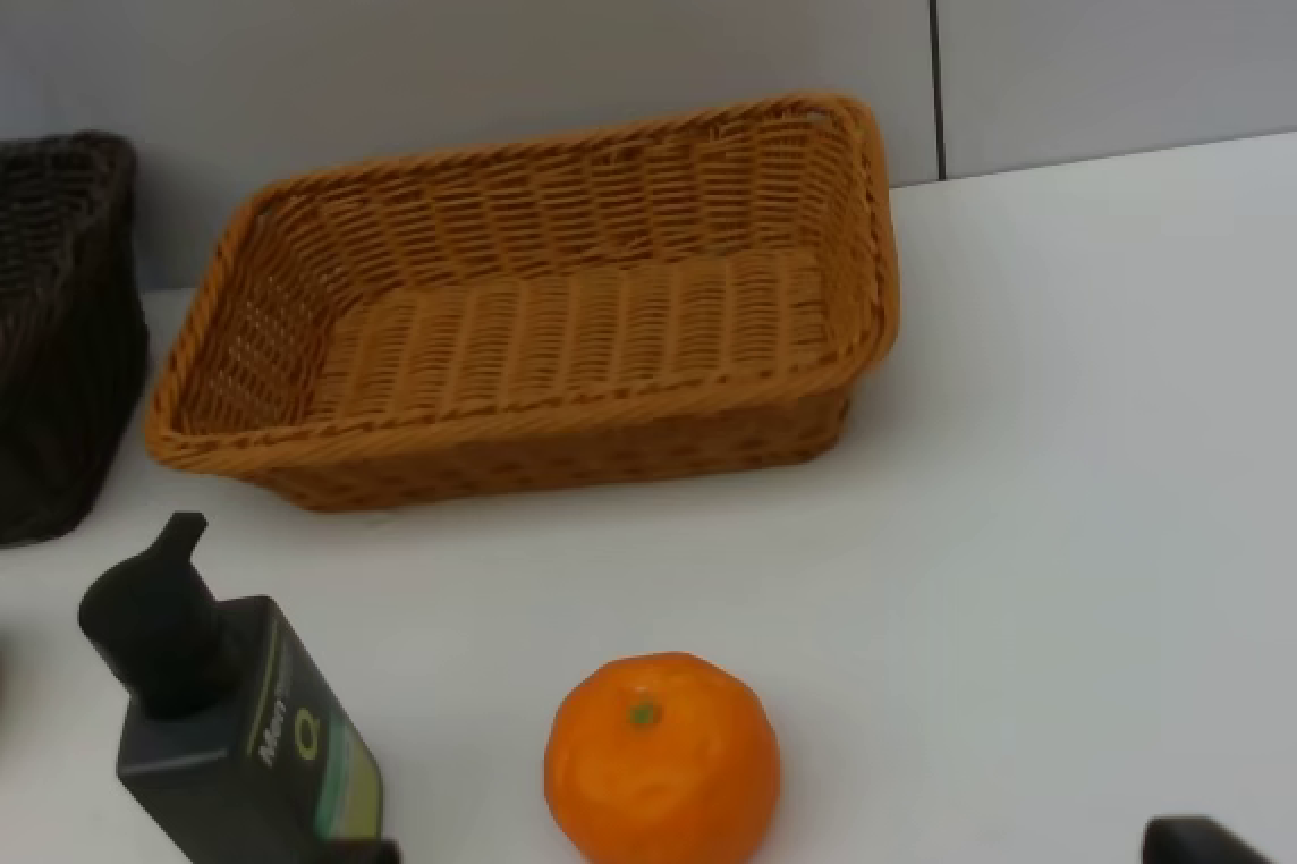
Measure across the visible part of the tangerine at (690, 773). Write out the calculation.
True size ≈ 7.2 cm
Edge pixels: (543, 773), (781, 773)
Apparent size = 781 − 543 = 238 px
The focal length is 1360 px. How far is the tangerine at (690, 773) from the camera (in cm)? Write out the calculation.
Depth = focal length × true size / apparent size = 1360 × 7.2 / 238 = 41.1 cm
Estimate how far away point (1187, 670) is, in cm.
45.1
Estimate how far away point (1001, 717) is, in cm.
44.9
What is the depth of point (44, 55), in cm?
58.5
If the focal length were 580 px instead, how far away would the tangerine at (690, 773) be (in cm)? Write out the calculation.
Depth = focal length × true size / apparent size = 580 × 7.2 / 238 = 17.5 cm
